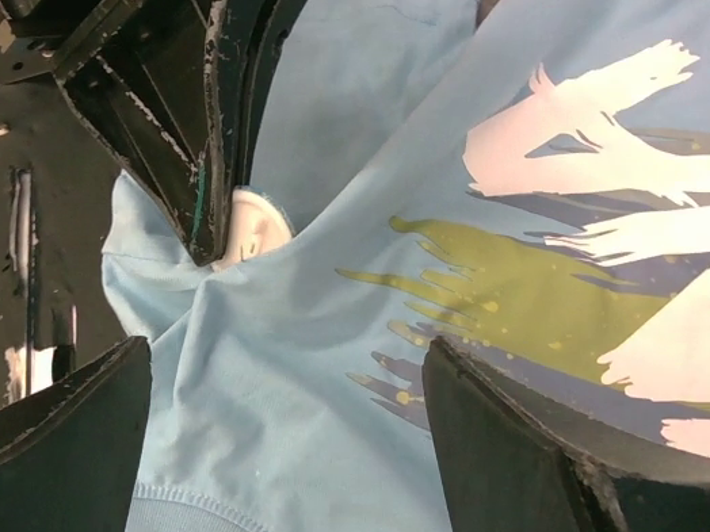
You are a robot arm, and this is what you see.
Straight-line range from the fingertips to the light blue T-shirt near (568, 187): 6.3 in.
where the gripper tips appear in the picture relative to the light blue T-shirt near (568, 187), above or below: Below.
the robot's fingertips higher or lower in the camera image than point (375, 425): Higher.
